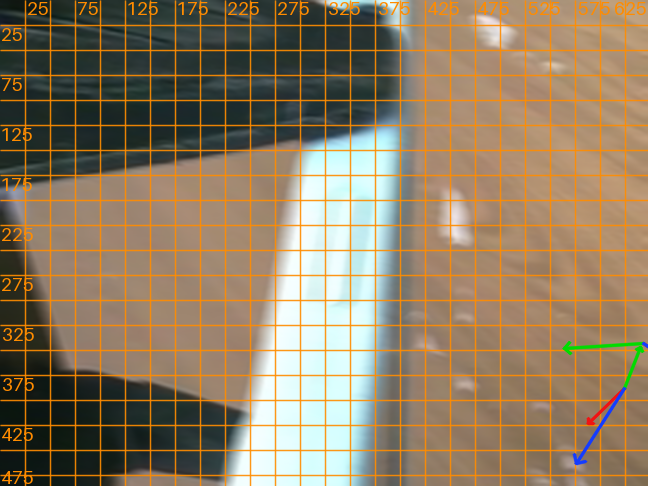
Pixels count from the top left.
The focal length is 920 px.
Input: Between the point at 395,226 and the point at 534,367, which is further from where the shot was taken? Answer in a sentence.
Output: Of the point at 534,367 and the point at 395,226, the more distant from the viewpoint is the point at 534,367.
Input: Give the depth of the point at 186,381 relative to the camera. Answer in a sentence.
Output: From where the picture was taken, the point at 186,381 is about 20.8 inches away.
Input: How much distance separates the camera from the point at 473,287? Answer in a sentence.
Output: The photo places the point at 473,287 at a depth of 13.9 inches.
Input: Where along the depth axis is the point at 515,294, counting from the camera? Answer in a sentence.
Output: The distance between the lens and the point at 515,294 is 13.2 inches.
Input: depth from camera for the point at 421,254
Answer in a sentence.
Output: The distance from the camera to the point at 421,254 comes out to 14.8 inches.
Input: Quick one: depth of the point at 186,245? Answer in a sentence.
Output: The estimated depth of the point at 186,245 from the camera is 20.8 inches.
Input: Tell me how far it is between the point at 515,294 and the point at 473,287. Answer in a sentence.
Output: The estimated distance from the point at 473,287 to the point at 515,294 is 0.9 inches.
